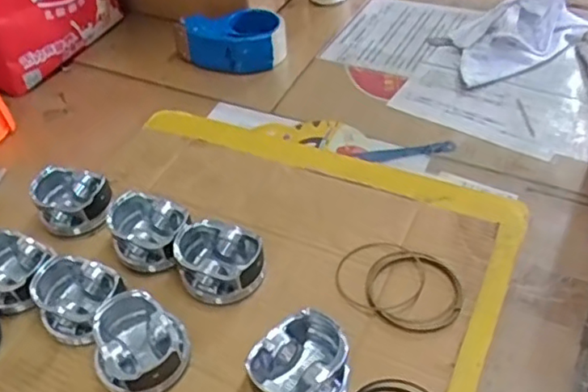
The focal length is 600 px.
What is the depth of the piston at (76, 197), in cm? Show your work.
Edge pixels: (30, 196), (112, 196)
True span ≈ 9.4 cm
Span in the image = 112 - 30 = 82 px
Depth = focal length × true span / span in the image = 600 × 9.4 / 82 = 68.8 cm
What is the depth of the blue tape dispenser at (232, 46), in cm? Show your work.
Edge pixels: (178, 49), (286, 37)
True span ≈ 15.8 cm
Span in the image = √((286 - 178)² + (49 - 37)²) = 109 px
Depth = focal length × true span / span in the image = 600 × 15.8 / 109 = 87.0 cm
